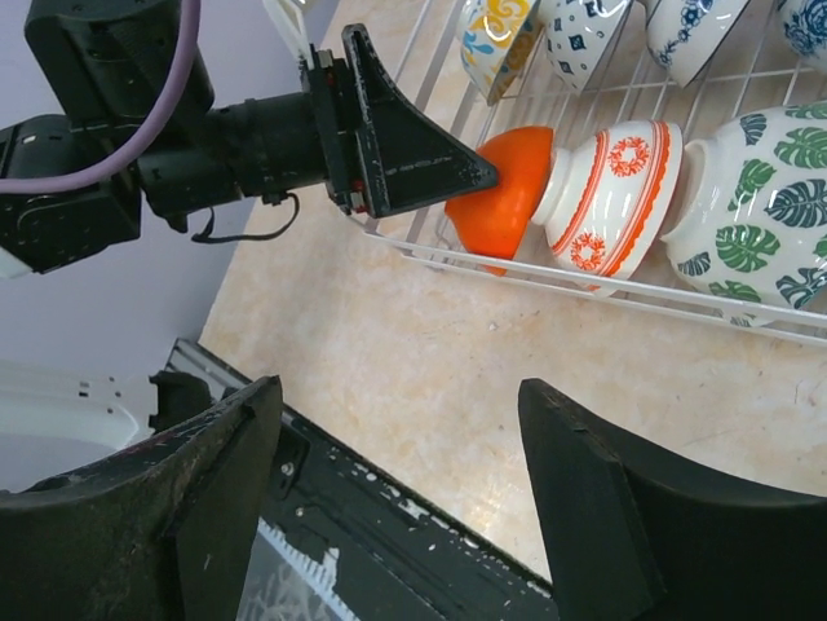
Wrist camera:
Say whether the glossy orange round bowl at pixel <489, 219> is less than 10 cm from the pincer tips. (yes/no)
no
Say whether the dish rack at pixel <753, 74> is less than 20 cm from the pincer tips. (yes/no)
no
